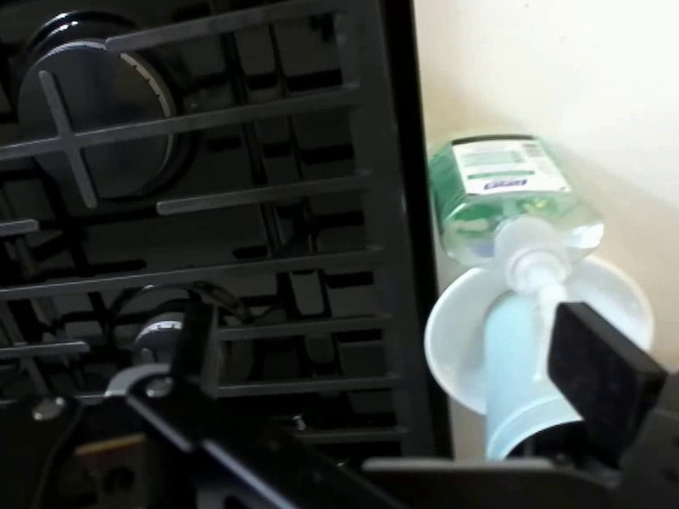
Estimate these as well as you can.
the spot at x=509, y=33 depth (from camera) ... 365 millimeters
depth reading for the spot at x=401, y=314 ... 418 millimeters
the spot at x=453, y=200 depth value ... 319 millimeters
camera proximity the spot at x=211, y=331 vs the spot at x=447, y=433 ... the spot at x=211, y=331
